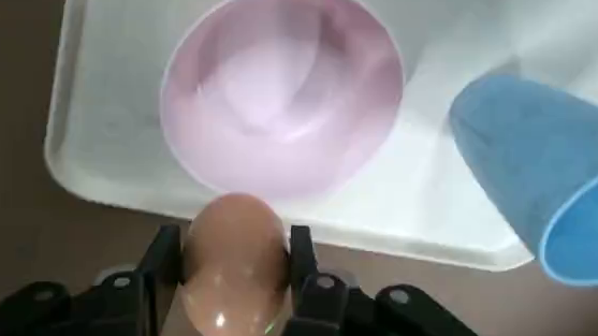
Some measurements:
How far left or right of the fingertips is the pink bowl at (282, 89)? About 0.02 meters to the right, I think.
In camera terms, does the TCP go up or down to point at the pink bowl? Looks like up.
Tell the distance of the fingers tips to the brown egg. 0.02 meters.
